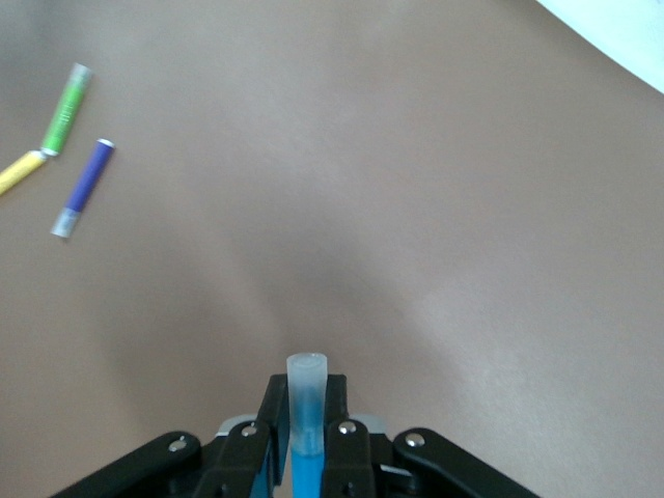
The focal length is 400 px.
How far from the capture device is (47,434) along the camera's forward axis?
0.432m

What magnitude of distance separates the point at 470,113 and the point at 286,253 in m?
0.239

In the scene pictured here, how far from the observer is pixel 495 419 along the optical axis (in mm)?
338

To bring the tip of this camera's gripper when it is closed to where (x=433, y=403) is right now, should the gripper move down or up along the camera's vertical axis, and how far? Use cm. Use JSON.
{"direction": "down", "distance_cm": 7.5}

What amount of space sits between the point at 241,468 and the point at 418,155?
369 millimetres

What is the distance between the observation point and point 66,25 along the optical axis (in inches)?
23.36

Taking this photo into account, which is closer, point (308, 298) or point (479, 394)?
point (479, 394)

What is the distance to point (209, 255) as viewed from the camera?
0.441 m

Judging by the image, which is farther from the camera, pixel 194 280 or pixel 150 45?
pixel 150 45

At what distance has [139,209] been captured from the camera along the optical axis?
0.478 metres

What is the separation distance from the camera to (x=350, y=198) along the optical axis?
0.419 metres

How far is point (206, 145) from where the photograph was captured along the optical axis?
47.9 centimetres

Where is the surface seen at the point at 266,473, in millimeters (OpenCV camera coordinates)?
(-19, 60, 108)

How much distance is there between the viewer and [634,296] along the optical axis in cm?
33.7

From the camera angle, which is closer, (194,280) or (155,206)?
(194,280)

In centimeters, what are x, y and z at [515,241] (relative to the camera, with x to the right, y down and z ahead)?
(16.7, -0.9, 37.0)

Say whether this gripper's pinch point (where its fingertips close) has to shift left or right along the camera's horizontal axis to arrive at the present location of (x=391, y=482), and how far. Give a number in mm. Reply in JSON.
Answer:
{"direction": "right", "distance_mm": 26}

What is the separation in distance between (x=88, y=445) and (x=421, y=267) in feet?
1.284

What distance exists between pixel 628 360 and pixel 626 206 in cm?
13.4

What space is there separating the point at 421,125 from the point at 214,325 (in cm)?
30.2

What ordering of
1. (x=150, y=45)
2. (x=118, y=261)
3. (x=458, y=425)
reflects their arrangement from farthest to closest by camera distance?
1. (x=150, y=45)
2. (x=118, y=261)
3. (x=458, y=425)

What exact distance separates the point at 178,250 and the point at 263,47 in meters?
0.271

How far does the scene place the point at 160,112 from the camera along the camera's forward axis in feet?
1.669

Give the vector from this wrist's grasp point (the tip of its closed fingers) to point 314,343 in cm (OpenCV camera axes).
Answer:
(-0.8, 3.1, 22.6)

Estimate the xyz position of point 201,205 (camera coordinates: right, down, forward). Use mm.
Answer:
(-152, -51, 459)

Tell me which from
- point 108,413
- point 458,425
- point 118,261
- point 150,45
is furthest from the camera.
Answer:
point 150,45

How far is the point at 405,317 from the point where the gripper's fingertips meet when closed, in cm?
22.6
